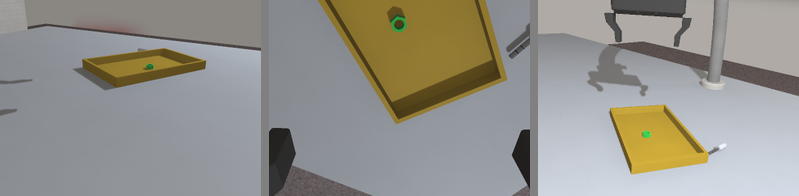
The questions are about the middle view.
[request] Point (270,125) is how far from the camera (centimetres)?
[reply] Estimated at 37.2 centimetres.
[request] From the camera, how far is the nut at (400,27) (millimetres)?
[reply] Around 297 millimetres.
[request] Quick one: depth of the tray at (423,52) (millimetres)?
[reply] It's 322 millimetres away.
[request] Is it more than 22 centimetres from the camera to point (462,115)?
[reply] Yes
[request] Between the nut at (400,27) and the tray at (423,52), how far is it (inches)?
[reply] Looks like 1.7 inches.
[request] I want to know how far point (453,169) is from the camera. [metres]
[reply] The depth is 0.451 metres.
